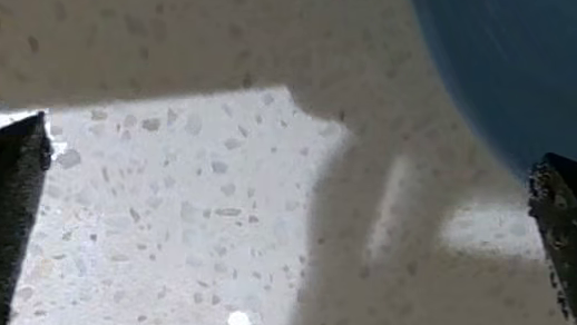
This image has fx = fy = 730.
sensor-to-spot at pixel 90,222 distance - 15.4 cm
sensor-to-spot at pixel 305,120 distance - 15.6 cm
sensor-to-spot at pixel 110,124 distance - 14.5 cm
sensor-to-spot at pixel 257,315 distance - 17.8 cm
